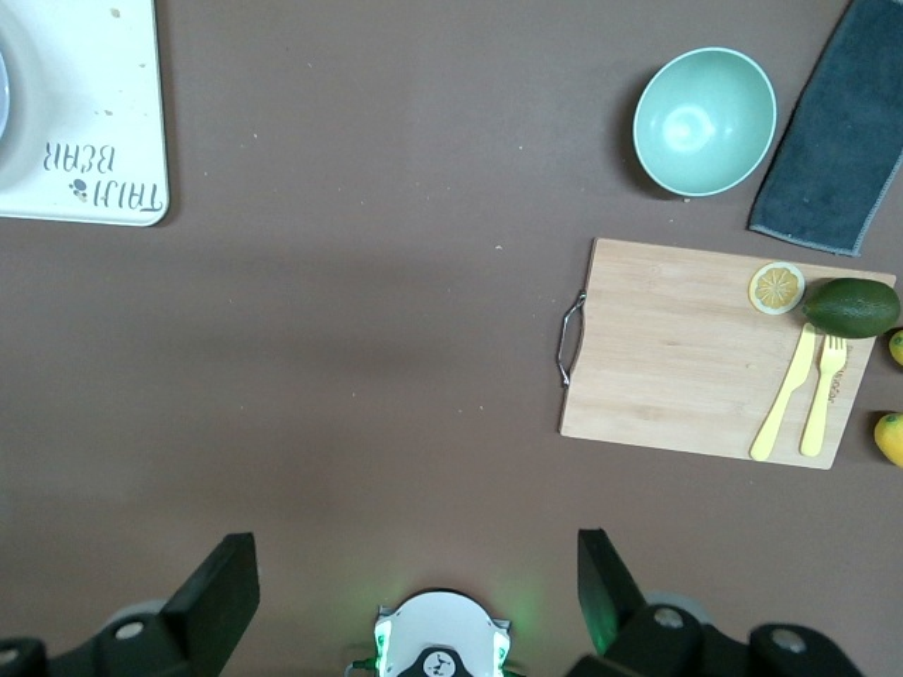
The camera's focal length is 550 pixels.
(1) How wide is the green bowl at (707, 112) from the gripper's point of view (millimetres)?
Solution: Approximately 131 millimetres
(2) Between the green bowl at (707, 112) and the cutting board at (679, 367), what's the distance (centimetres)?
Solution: Approximately 27.5 centimetres
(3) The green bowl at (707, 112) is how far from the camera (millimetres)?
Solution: Approximately 553 millimetres
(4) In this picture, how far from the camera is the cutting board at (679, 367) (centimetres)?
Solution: Approximately 62.9 centimetres
